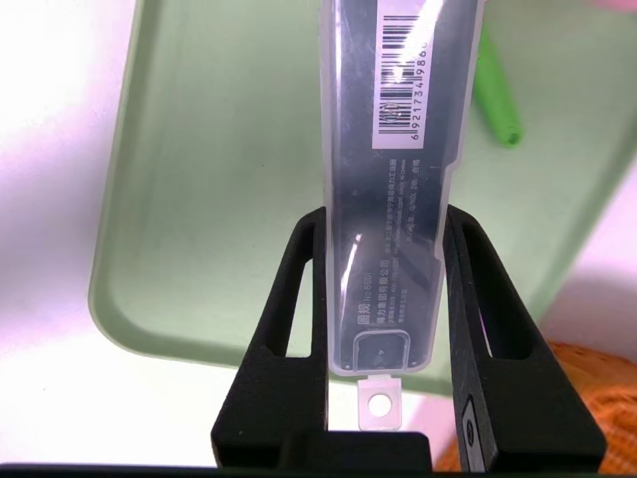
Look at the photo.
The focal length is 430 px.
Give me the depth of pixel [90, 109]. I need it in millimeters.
199 mm
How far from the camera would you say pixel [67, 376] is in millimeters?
255 mm
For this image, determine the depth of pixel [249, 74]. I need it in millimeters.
201 mm
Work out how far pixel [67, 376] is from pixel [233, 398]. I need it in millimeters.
214 mm
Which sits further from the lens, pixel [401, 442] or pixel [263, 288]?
pixel [263, 288]
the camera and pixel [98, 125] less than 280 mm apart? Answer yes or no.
yes
